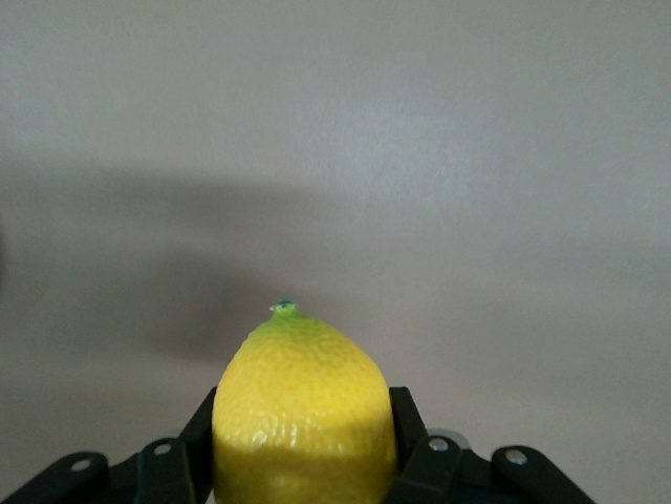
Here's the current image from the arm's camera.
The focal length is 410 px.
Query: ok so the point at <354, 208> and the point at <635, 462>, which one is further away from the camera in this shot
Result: The point at <635, 462> is the more distant one.
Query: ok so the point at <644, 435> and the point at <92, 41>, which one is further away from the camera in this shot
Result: The point at <644, 435> is the more distant one.
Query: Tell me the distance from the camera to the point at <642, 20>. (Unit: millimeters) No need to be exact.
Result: The point at <642, 20> sits about 287 mm away.
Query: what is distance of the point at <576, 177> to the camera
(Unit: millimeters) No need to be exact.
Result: The camera is 307 mm from the point at <576, 177>.
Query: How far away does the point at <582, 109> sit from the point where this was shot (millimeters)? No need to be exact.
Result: It's roughly 297 mm from the lens.
